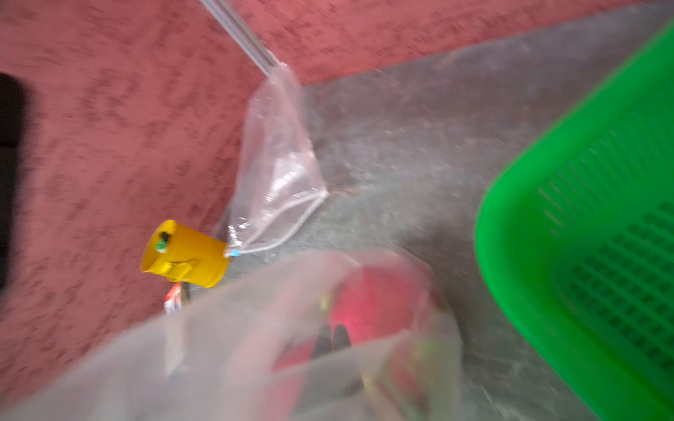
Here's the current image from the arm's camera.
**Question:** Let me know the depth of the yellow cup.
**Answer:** 16.5 inches.

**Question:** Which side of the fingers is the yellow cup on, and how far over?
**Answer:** 10.3 inches left.

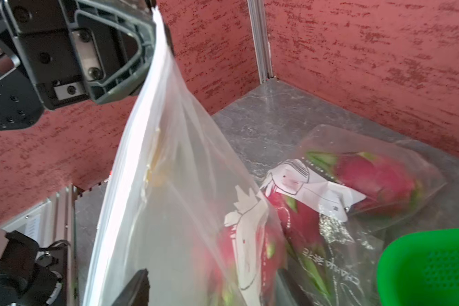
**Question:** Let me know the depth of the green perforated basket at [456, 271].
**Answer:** 10.5 inches.

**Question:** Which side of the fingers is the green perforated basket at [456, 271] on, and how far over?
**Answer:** 11.2 inches right.

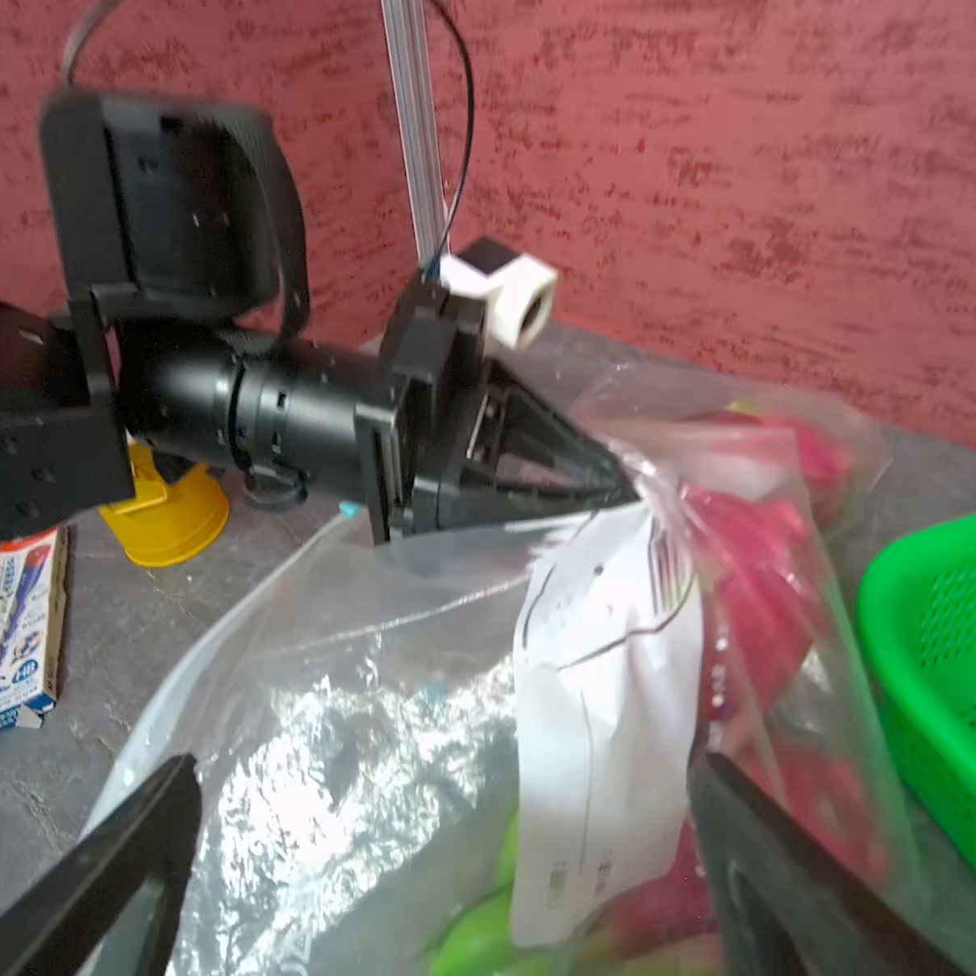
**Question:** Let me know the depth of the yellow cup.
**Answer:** 17.3 inches.

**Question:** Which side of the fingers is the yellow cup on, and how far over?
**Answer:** 8.9 inches left.

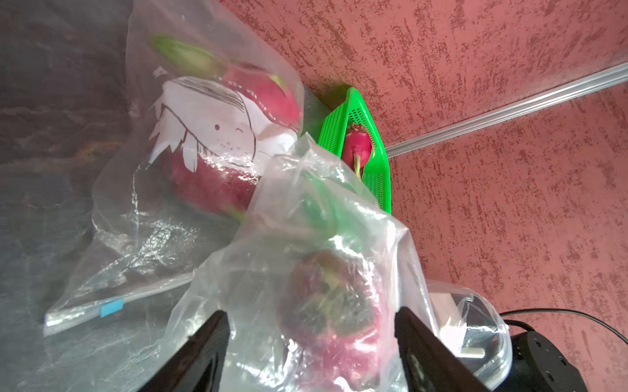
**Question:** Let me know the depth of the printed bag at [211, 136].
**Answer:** 7.3 inches.

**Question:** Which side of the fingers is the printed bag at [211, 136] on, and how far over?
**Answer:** 3.3 inches left.

